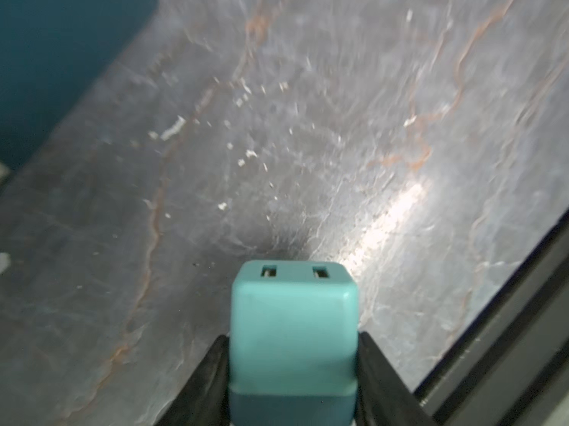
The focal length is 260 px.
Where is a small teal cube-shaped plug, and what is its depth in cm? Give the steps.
Position in the image: (294, 316)
Edges: (230, 342), (357, 344)
Size in the image = √((357 - 230)² + (344 - 342)²) = 127 px
Actual size ≈ 3.9 cm
Depth = focal length × actual size / size in the image = 260 × 3.9 / 127 = 8.0 cm
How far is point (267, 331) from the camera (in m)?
0.077
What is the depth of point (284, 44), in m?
0.126
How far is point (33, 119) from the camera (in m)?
0.108
